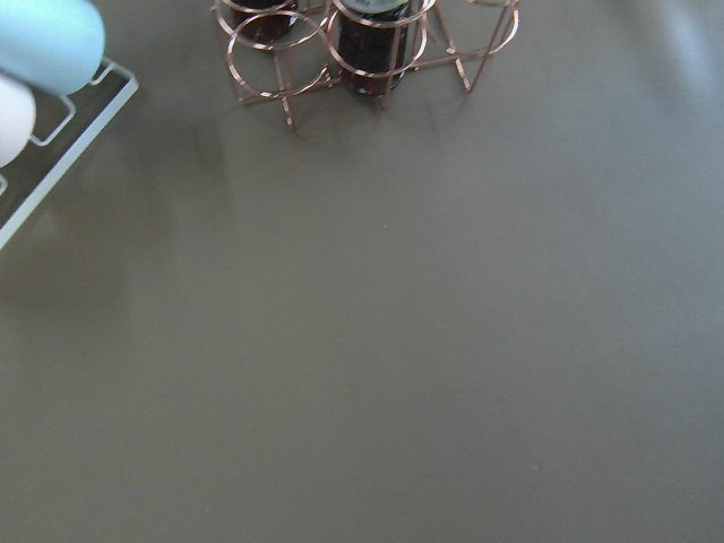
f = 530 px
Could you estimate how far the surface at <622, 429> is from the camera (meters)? In camera coordinates, the surface at <622, 429> has a depth of 0.437 meters.
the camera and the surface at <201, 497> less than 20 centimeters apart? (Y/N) N.
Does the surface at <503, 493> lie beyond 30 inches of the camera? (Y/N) N.
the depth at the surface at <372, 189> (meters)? The distance from the camera to the surface at <372, 189> is 0.484 meters.
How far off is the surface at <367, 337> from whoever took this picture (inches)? Relative to the camera, the surface at <367, 337> sits at a depth of 17.5 inches.
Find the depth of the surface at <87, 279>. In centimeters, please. The estimated depth of the surface at <87, 279> from the camera is 44.4 centimeters.
